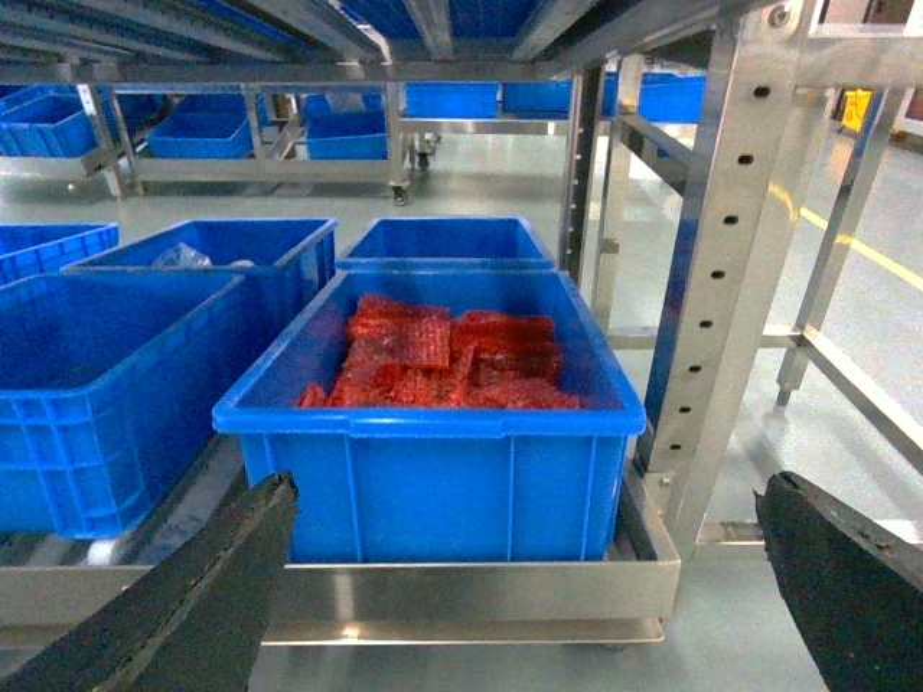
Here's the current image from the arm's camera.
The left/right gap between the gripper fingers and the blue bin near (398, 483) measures 74 millimetres left.
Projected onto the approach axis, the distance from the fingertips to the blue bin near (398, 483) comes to 290 millimetres.
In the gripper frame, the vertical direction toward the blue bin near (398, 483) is down.
